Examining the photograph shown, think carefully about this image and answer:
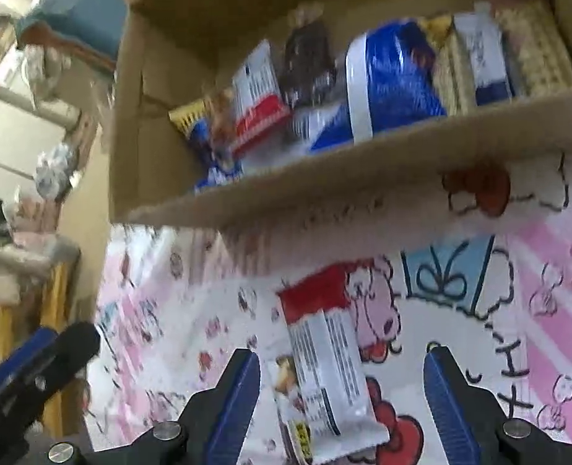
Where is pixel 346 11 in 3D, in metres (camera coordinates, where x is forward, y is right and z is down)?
(0.247, 0.039, -0.165)

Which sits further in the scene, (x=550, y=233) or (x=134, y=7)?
(x=134, y=7)

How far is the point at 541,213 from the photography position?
6.35 inches

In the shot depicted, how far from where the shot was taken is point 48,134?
2278 millimetres

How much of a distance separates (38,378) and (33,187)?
2.526 m

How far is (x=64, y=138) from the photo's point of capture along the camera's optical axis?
93.74 inches

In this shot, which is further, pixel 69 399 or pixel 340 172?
pixel 69 399

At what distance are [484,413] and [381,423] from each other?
115 millimetres

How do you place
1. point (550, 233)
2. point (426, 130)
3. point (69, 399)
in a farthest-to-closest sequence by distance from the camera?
1. point (69, 399)
2. point (550, 233)
3. point (426, 130)

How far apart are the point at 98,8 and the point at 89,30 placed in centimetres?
5.4

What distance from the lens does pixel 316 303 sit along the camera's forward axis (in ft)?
0.693

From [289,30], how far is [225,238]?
0.562 feet

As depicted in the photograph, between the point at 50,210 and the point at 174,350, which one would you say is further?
the point at 50,210

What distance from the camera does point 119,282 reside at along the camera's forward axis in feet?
1.228

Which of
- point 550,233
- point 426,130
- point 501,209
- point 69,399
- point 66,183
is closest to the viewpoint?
point 426,130

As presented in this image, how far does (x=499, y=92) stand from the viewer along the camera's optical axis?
16.4 cm

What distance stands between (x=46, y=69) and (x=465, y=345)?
0.982m

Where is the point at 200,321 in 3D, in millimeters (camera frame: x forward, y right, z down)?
(278, -65, 66)

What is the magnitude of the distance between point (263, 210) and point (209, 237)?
7.1 cm

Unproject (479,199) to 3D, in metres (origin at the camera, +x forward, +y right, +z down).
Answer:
(0.185, 0.103, -0.019)

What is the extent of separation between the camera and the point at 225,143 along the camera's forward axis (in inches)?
9.74

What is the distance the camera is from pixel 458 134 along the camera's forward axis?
4.98 inches

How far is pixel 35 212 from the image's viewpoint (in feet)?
6.406
